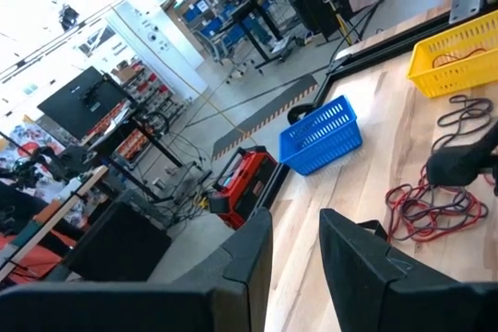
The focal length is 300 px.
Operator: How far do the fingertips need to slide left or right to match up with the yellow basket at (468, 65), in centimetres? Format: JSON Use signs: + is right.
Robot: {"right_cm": 27.0}
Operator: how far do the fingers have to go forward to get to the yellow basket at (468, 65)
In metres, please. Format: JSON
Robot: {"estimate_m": 0.348}
